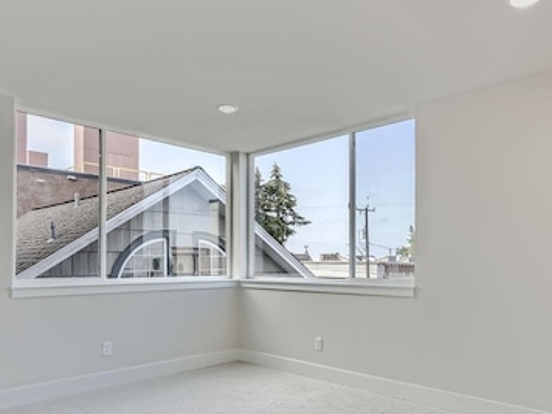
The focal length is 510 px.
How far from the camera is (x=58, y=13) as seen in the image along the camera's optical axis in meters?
2.68

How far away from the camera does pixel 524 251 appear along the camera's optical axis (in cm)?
322

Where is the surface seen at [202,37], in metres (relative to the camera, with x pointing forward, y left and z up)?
(2.91, 0.39, 0.92)

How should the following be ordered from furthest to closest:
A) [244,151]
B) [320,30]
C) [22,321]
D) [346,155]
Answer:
1. [244,151]
2. [346,155]
3. [22,321]
4. [320,30]

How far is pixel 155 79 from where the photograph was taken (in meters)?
3.58

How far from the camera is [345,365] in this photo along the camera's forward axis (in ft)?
14.1

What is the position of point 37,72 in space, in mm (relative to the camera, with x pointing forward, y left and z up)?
(3493, 1528, 859)

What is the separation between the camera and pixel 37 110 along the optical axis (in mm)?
4294

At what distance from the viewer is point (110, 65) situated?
3.35 meters

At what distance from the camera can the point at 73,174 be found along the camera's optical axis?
452 cm

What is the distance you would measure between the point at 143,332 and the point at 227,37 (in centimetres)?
286

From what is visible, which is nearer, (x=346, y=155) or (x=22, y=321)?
(x=22, y=321)

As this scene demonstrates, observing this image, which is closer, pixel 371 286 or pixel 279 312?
pixel 371 286

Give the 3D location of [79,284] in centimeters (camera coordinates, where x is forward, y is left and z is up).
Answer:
(430, 161, -65)

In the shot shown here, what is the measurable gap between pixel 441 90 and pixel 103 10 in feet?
7.44

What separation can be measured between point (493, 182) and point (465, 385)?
1438 mm

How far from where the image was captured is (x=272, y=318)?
504 cm

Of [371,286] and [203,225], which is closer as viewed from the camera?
[371,286]

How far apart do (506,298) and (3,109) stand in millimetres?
3866

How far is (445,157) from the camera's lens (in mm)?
3740

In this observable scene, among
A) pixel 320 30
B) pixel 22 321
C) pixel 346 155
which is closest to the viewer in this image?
pixel 320 30

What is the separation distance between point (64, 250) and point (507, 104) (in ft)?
11.9

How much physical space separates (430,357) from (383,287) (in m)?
0.67
